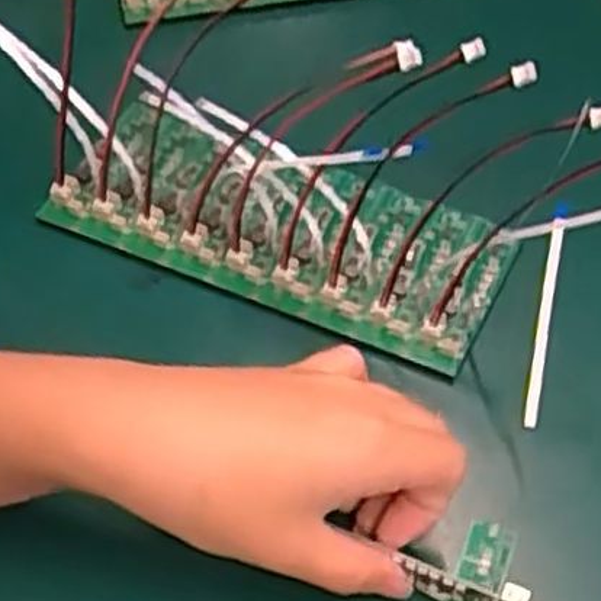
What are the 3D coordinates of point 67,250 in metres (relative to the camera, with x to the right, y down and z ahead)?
(-0.102, -0.021, 0.453)

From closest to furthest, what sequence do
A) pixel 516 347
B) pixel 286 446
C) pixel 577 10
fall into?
pixel 286 446 < pixel 516 347 < pixel 577 10

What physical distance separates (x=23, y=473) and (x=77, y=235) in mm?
166

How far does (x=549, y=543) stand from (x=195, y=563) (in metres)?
0.13

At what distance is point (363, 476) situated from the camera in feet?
1.01

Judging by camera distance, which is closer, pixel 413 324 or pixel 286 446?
pixel 286 446

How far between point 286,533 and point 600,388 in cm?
15.9

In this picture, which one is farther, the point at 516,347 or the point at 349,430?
the point at 516,347

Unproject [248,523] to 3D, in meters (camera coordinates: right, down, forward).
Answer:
(-0.015, 0.066, 0.297)

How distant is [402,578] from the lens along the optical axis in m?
0.34

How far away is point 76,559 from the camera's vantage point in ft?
1.15

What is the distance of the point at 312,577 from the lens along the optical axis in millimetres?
316

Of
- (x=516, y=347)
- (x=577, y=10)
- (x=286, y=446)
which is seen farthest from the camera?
(x=577, y=10)

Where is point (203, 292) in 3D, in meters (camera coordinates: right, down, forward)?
(-0.041, -0.003, 0.433)

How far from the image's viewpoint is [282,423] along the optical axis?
303 mm

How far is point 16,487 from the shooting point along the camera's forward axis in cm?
31.9

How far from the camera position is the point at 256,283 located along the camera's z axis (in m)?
0.43

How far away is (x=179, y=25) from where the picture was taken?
562 mm

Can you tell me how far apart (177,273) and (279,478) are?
0.528ft

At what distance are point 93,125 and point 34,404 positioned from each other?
17.4 centimetres

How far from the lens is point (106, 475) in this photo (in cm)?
29.5

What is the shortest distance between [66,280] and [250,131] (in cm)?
10.9
